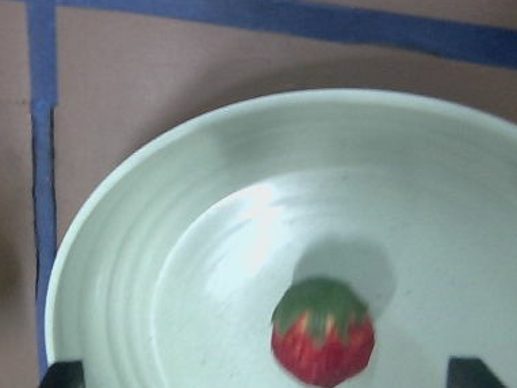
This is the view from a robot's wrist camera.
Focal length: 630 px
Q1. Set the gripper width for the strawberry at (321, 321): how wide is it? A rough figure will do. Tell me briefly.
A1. The width of the strawberry at (321, 321) is 3 centimetres.

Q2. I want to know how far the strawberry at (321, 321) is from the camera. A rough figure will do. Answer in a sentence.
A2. Judging by eye, the strawberry at (321, 321) is 19 centimetres from the camera.

